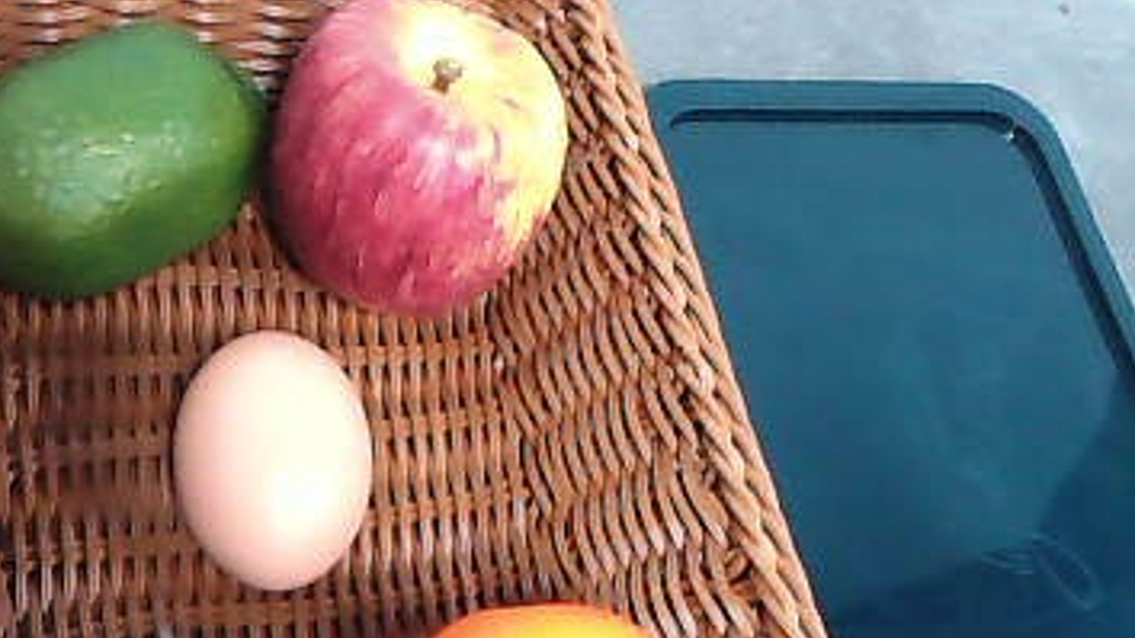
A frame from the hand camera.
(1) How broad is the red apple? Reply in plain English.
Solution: A grasp on the red apple requires a jaw opening of about 6.9 cm.
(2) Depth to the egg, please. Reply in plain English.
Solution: The distance from the camera to the egg is 31.3 cm.
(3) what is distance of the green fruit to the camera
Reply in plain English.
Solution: From the viewpoint of this photo, the green fruit is 31.9 cm away.
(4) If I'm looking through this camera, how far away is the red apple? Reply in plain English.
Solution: The camera sees the red apple at a depth of 32.7 cm.
